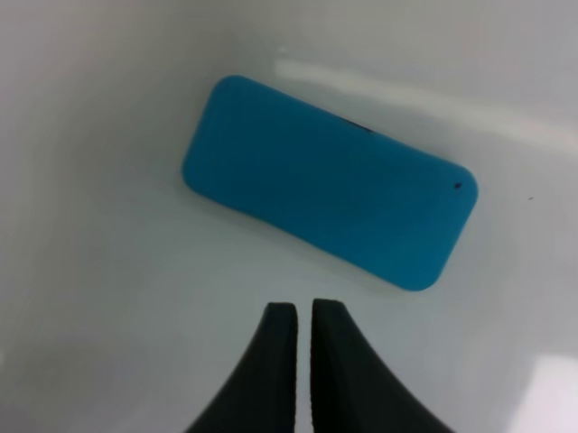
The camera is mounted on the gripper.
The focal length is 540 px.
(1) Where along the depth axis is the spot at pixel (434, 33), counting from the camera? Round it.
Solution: 20 centimeters
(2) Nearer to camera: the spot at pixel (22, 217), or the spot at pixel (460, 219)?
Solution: the spot at pixel (460, 219)
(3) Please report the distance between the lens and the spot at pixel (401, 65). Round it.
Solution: 20 centimeters
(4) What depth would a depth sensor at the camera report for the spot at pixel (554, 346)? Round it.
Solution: 10 centimeters
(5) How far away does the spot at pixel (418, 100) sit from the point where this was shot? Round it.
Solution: 20 centimeters
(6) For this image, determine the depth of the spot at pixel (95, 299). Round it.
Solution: 23 centimeters
